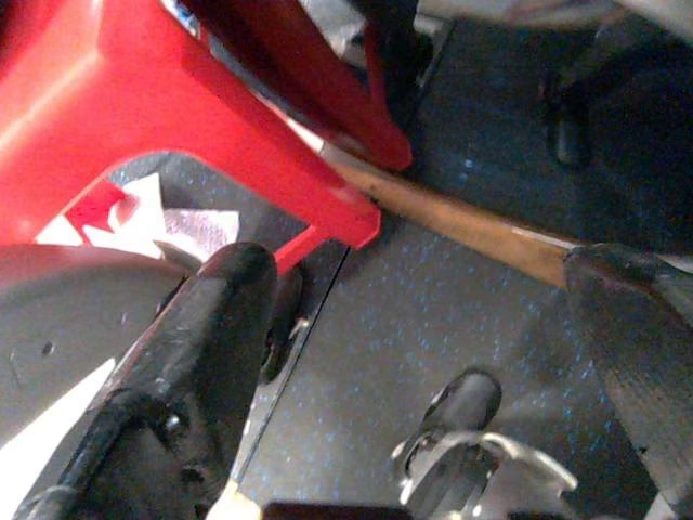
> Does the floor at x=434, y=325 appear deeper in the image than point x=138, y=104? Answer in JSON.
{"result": true}
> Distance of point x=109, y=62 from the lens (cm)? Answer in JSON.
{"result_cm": 21.2}
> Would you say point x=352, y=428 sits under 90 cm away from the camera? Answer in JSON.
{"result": true}
